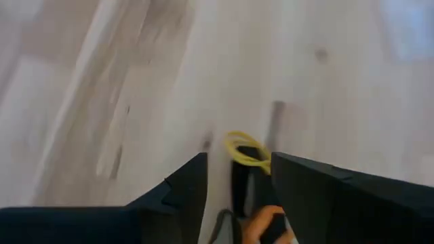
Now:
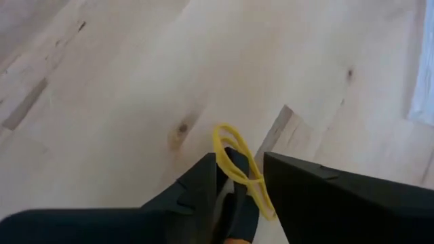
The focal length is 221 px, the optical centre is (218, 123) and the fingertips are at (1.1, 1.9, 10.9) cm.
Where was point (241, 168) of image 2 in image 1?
[252, 156]
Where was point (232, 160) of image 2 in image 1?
[244, 153]
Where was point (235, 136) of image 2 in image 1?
[243, 136]
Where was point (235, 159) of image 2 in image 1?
[246, 151]
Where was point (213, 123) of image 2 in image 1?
[224, 133]
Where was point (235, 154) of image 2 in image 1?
[246, 148]
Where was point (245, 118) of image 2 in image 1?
[245, 121]
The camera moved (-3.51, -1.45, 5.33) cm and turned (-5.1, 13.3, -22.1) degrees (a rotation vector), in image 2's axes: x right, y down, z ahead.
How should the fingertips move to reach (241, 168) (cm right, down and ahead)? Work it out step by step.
Match in image 1: (252, 156)
Lens distortion: small
Corrected for the turn = (252, 156) rotated by (5.1, -13.3, 22.1) degrees = (191, 137)
Parallax in x = 191 - 241 = -50 px
Pixels from centre = 191 - 218 = -27 px
Depth = (focal length * move right - pixels from centre * move ahead) / parallax = (221 * (-3.51) - (-27) * 5.33) / (-50) = (-775.71 - (-143.91)) / (-50) = -631.8 / (-50) = 12.6 cm
Right of the camera = (x - centre x) * depth / focal length = (241 - 218) * 12.6 / 221 = 1.3 cm
Down from the camera = (y - centre y) * depth / focal length = (168 - 123) * 12.6 / 221 = 2.6 cm
From the fingertips = (right, down, depth) - fingertips = (1.3, 2.6, 12.6) - (1.1, 1.9, 10.9) = (0.2, 0.7, 1.7) cm
Would closing now pinch that exact spot? maybe
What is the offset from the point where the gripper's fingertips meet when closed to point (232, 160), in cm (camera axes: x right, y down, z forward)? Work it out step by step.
Match in image 1: (244, 153)
Lens distortion: small
Corrected for the turn = (244, 153) rotated by (5.1, -13.3, 22.1) degrees = (184, 131)
Parallax in x = 184 - 232 = -48 px
Pixels from centre = 184 - 218 = -34 px
Depth = (focal length * move right - pixels from centre * move ahead) / parallax = (221 * (-3.51) - (-34) * 5.33) / (-48) = (-775.71 - (-181.22)) / (-48) = -594.49 / (-48) = 12.4 cm
Right of the camera = (x - centre x) * depth / focal length = (232 - 218) * 12.4 / 221 = 0.8 cm
Down from the camera = (y - centre y) * depth / focal length = (160 - 123) * 12.4 / 221 = 2.1 cm
From the fingertips = (right, down, depth) - fingertips = (0.8, 2.1, 12.4) - (1.1, 1.9, 10.9) = (-0.3, 0.2, 1.5) cm
Would closing now pinch that exact spot? maybe
